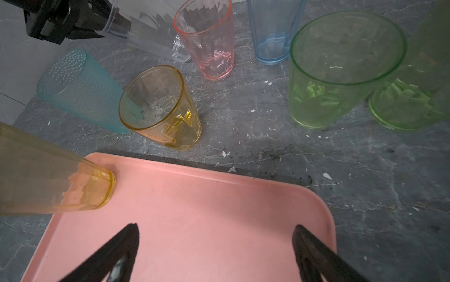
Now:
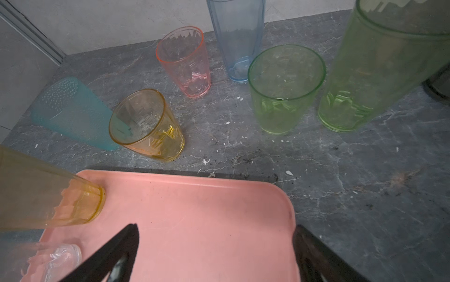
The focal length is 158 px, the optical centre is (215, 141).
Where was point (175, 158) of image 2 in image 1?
[191, 148]
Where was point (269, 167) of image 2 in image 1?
[302, 167]
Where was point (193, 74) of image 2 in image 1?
[215, 51]
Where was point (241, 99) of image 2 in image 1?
[269, 83]
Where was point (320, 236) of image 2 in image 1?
[365, 257]
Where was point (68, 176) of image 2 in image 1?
[77, 159]
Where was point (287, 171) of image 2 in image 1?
[325, 174]
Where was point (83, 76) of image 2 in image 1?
[95, 52]
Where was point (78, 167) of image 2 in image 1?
[89, 148]
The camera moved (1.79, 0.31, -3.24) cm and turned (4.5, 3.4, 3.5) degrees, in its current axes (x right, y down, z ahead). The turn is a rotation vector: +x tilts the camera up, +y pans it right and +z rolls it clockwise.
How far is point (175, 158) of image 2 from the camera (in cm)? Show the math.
Match in image 1: (191, 148)
Lens distortion: small
Corrected for the turn = (191, 148) rotated by (-4.5, -3.4, -3.5) degrees = (182, 162)
Parallax in x = 182 − 175 = 7 px, too small to triangulate
Estimated depth ≈ 27.2 cm
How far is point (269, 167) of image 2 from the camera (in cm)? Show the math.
Match in image 1: (302, 167)
Lens distortion: small
Corrected for the turn = (302, 167) rotated by (-4.5, -3.4, -3.5) degrees = (293, 174)
Parallax in x = 293 − 269 = 24 px
Pixels from centre = 293 − 215 = 78 px
Depth = (focal length × move right − pixels from centre × move ahead) ÷ parallax = (158 × 1.79 − 78 × (-3.24)) ÷ 24 = (282.82 − (-252.72)) ÷ 24 = 535.54 ÷ 24 = 22.3 cm
